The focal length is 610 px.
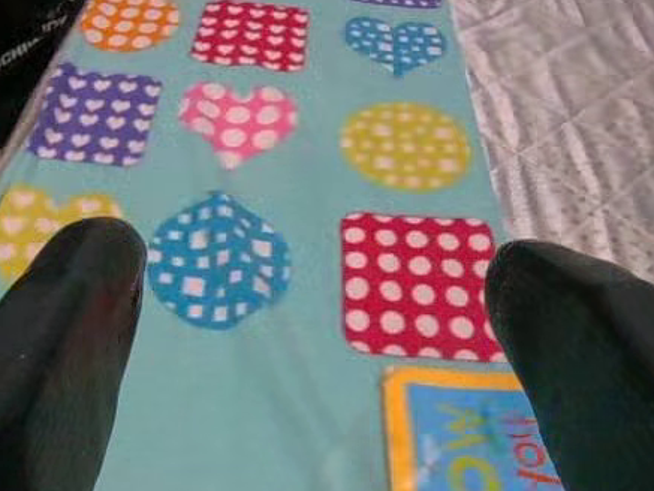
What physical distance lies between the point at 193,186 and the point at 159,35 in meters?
0.260

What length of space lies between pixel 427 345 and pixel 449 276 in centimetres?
7.4

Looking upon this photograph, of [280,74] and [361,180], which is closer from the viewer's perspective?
[361,180]

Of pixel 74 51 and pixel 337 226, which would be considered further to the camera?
pixel 74 51

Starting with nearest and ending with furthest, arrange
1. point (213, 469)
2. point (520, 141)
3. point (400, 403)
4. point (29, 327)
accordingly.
point (29, 327) < point (213, 469) < point (400, 403) < point (520, 141)

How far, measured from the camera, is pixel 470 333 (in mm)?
495

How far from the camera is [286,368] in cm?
44.8

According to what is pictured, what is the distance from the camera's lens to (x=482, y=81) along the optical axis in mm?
720

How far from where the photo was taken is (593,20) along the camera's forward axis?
0.838 metres

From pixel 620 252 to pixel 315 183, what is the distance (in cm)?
28.4

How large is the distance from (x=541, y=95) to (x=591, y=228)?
202 mm

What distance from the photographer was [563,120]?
27.10 inches

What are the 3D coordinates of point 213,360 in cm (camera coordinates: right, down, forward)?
(-8.5, 8.4, 44.6)

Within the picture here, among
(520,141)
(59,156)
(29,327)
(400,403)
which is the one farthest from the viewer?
(520,141)

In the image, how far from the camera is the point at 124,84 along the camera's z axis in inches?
25.34

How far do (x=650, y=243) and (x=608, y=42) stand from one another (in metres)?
0.350

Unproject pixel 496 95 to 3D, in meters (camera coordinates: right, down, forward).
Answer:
(0.192, -0.173, 0.705)

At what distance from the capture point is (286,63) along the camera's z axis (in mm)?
701

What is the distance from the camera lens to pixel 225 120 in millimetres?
626

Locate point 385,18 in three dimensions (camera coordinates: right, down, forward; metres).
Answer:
(0.075, -0.297, 0.789)

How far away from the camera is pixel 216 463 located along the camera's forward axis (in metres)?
0.397

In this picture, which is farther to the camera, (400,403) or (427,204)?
(427,204)

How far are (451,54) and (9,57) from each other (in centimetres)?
79.4
